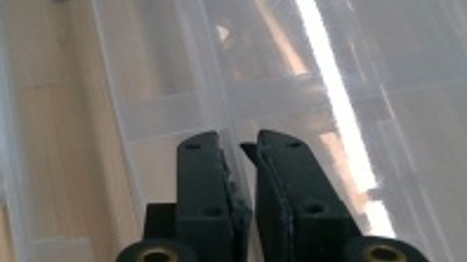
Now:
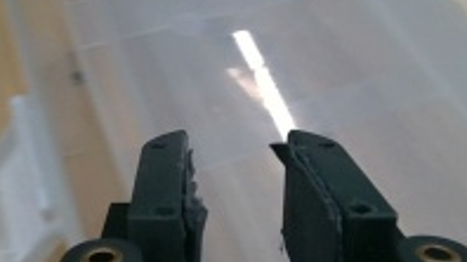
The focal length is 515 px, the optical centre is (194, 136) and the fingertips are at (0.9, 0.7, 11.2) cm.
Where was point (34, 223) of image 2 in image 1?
out of view
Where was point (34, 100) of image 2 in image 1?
out of view
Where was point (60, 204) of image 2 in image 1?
[7, 164]
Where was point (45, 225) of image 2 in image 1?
out of view
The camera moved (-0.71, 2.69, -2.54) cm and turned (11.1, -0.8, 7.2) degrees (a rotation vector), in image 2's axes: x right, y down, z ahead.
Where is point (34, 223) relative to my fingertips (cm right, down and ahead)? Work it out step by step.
In image 1: out of view, so can't triangulate
Depth ~ 21.5 cm
Right of the camera = (x - centre x) * depth / focal length = (34 - 194) * 21.5 / 515 = -6.7 cm
Down from the camera = (y - centre y) * depth / focal length = (223 - 136) * 21.5 / 515 = 3.6 cm
Offset = (right, down, depth) - fingertips = (-6.7, 3.6, 21.5) - (0.9, 0.7, 11.2) = (-7.6, 2.9, 10.3) cm
If I closed now, would that point be between the fingertips? no
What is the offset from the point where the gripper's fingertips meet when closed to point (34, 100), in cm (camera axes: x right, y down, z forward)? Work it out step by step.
In image 1: out of view, so can't triangulate
Depth ~ 23.4 cm
Right of the camera = (x - centre x) * depth / focal length = (34 - 194) * 23.4 / 515 = -7.3 cm
Down from the camera = (y - centre y) * depth / focal length = (100 - 136) * 23.4 / 515 = -1.6 cm
Offset = (right, down, depth) - fingertips = (-7.3, -1.6, 23.4) - (0.9, 0.7, 11.2) = (-8.2, -2.3, 12.2) cm
If I closed now, would that point be between the fingertips? no
